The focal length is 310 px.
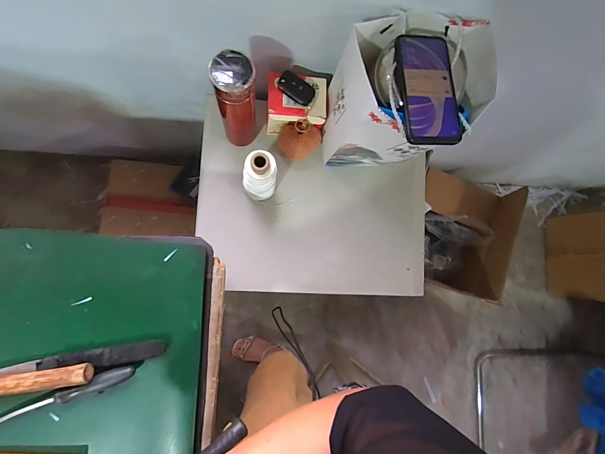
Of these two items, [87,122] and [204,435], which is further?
[87,122]

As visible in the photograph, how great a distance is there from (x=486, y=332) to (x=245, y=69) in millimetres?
1614

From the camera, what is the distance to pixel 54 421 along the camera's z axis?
432 millimetres

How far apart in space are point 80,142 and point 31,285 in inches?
31.39

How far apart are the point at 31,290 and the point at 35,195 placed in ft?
3.325

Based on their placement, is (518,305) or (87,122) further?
(518,305)

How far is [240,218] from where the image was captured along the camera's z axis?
66.3 cm

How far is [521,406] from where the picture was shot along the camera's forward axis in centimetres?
153.7

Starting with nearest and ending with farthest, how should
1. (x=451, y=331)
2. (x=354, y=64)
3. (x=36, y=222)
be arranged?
(x=354, y=64)
(x=36, y=222)
(x=451, y=331)

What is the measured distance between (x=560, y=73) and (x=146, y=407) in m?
1.683

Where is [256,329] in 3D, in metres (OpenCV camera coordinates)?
(-0.184, 0.409, 1.231)

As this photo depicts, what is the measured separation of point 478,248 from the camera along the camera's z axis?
1240 millimetres

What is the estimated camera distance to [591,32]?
109.7 centimetres

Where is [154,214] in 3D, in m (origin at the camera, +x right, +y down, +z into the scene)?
(-0.517, -0.042, 1.075)

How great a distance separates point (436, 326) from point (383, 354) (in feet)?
0.939

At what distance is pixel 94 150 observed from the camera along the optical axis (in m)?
1.103

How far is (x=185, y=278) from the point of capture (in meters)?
0.467

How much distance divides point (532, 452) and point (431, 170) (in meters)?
1.498

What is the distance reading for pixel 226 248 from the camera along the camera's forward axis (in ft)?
2.150

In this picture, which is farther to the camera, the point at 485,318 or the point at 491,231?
the point at 485,318

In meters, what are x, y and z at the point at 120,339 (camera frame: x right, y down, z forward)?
(-0.272, 0.169, 0.463)

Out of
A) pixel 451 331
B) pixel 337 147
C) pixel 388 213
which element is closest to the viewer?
pixel 337 147

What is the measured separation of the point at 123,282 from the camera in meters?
0.470
